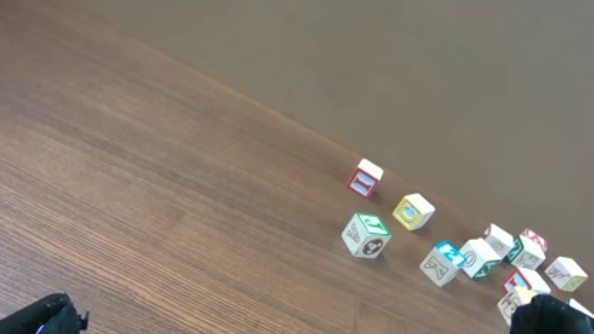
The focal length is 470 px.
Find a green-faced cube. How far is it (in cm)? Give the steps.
Pixel: (366, 233)
Endpoints: (353, 255), (378, 217)
Span in the image = √((378 - 353)² + (255 - 217)²) = 45 px
Actual span ≈ 4.4 cm
Depth = focal length × actual span / span in the image = 470 × 4.4 / 45 = 46.0 cm
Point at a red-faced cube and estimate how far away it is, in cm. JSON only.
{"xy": [369, 173], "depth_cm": 53.2}
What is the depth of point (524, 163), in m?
0.612
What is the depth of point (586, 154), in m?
0.593
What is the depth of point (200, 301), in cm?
31.3
